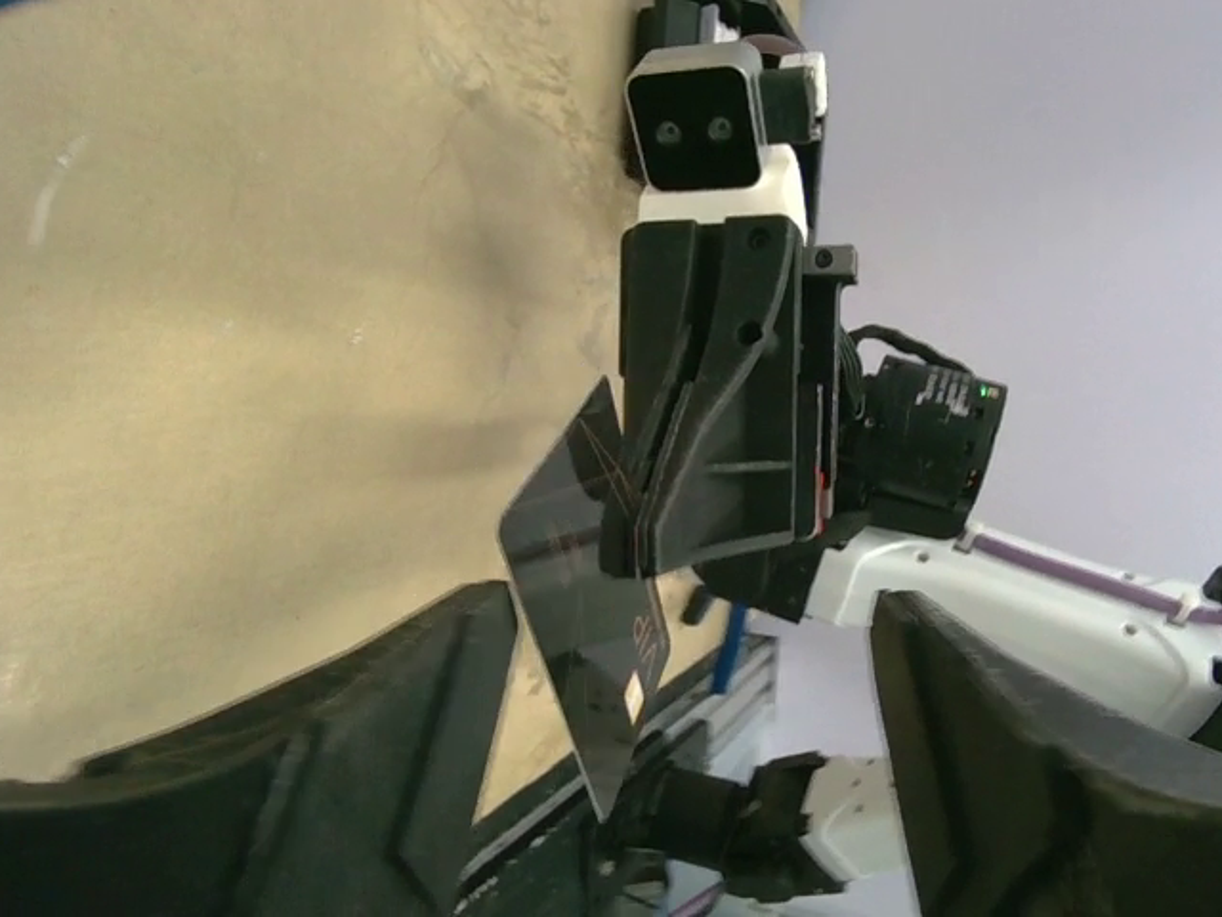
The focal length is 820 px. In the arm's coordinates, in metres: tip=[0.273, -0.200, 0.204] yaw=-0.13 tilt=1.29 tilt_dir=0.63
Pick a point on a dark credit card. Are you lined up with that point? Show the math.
Dark credit card: at (594, 616)
Going straight down, the gripper lands at: (32, 519)
Gap right in the picture ~ 0.024 m
Gap up in the picture ~ -0.014 m
Picture right, in the arm's axes = (cos(yaw), sin(yaw)) = (cos(-0.13), sin(-0.13)) = (0.992, -0.130)
Picture up, in the arm's axes = (-sin(yaw), cos(yaw)) = (0.130, 0.992)
Move = gap right * picture right + gap up * picture up = 0.024 * (0.992, -0.130) + (-0.014) * (0.130, 0.992) = (0.022, -0.017) m
New position = tip + move = (0.273, -0.200) + (0.022, -0.017) = (0.295, -0.217) m
Distance to move = sqrt(0.022**2 + (-0.017)**2) = 0.028 m
Lined up (within 0.02 m)? 0.028 >= 0.02, so no
